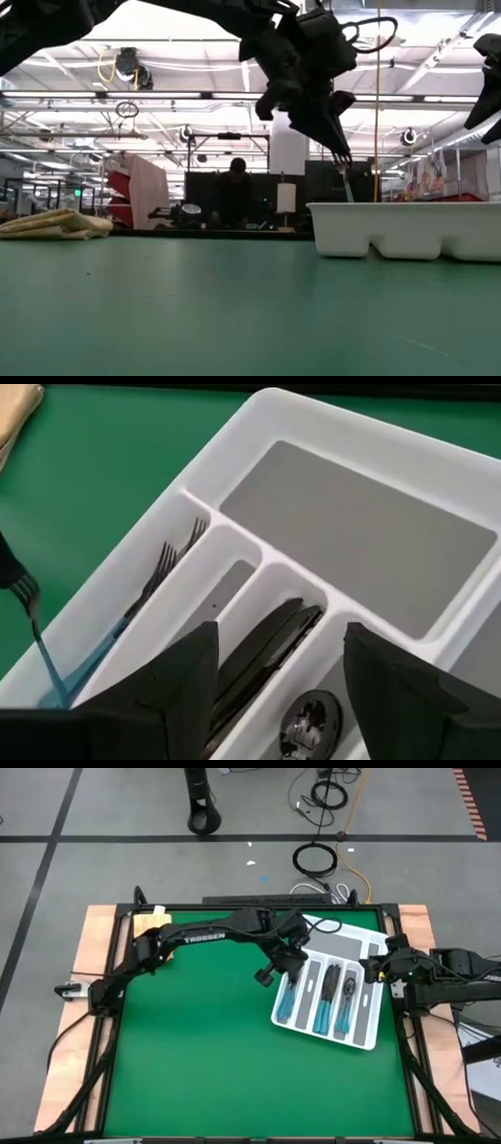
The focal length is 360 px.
Q1. How far does the arm still need to advance before the fingertips are even with the tray near 257,420, in centimetres? Roughly is fine. Return JSON.
A1. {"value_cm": 26}

Q2. What lateral and vertical jog brings the TCP onto the line toward the tray near 257,420, in centimetres? Roughly is fine. Return JSON. Use signs: + is right and down.
A2. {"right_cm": 0, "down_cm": -7}

